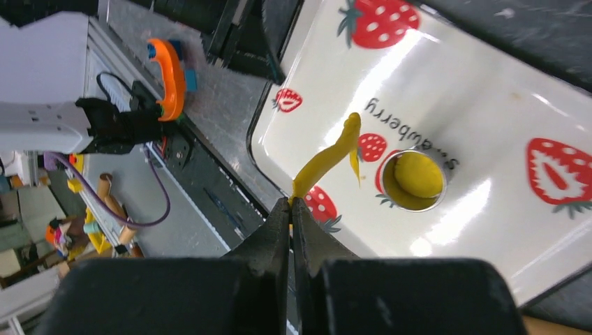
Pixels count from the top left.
I'd like the distance from the camera to the surface at (54,132).
Answer: roughly 39.4 centimetres
Which one is deeper in the image, the surface at (208,24) or the surface at (137,70)?
Answer: the surface at (137,70)
What is the distance between the camera and the surface at (78,109)?
Answer: roughly 43.4 centimetres
The surface at (338,65) nearer to the lens than the surface at (146,144)? Answer yes or no.
Answer: yes
How far back from the lens is the surface at (484,70)?
Answer: roughly 25.5 centimetres
Roughly how far is the surface at (54,132) from the surface at (78,109) in the actual scene?
Answer: roughly 5.5 centimetres
